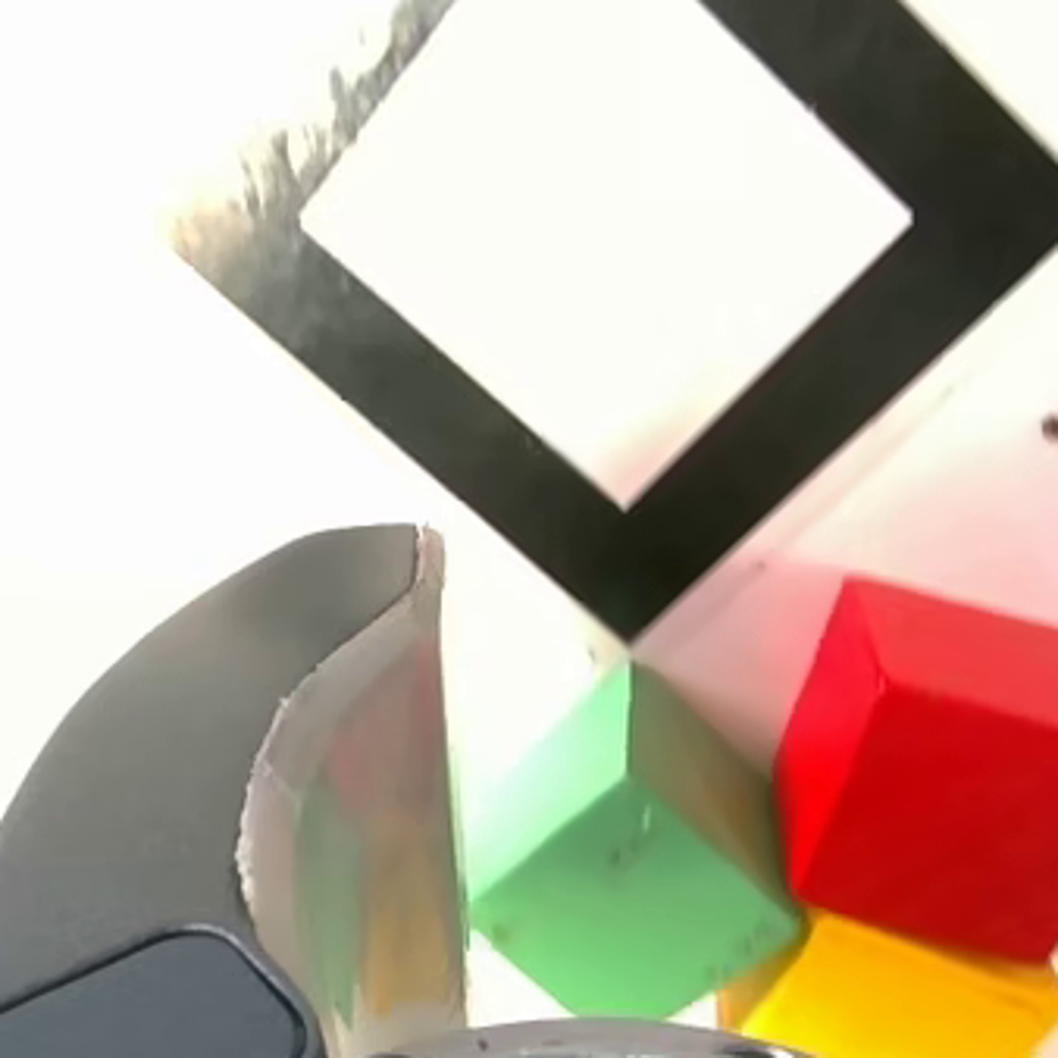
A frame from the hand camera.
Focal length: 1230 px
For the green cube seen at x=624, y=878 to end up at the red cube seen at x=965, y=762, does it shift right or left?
right
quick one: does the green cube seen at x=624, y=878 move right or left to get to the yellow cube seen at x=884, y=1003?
right
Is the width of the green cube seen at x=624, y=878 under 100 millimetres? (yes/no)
yes
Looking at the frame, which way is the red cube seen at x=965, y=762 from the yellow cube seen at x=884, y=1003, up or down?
up
